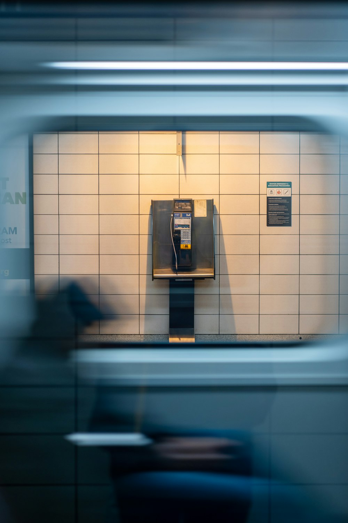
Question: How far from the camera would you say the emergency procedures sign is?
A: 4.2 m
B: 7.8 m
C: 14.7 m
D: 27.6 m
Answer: A

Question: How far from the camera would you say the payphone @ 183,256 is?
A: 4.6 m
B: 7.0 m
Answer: A

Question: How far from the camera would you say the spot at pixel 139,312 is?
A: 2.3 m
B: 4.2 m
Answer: B

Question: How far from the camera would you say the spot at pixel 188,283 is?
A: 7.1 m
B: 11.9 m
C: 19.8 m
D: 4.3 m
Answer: D

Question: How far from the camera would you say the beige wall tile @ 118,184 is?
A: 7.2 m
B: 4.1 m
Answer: B

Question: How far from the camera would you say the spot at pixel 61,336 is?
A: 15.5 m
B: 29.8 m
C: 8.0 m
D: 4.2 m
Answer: D

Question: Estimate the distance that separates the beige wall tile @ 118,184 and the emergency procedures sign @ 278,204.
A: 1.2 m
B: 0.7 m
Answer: A

